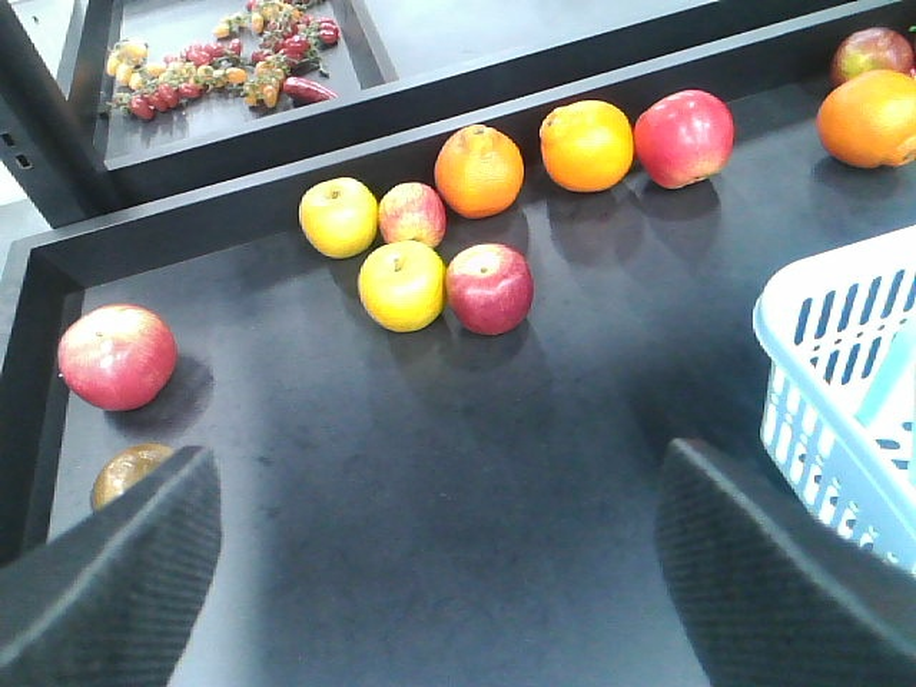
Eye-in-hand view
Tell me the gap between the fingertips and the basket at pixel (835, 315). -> 435 millimetres
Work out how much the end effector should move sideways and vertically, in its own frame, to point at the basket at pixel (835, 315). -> right by 264 millimetres; down by 103 millimetres
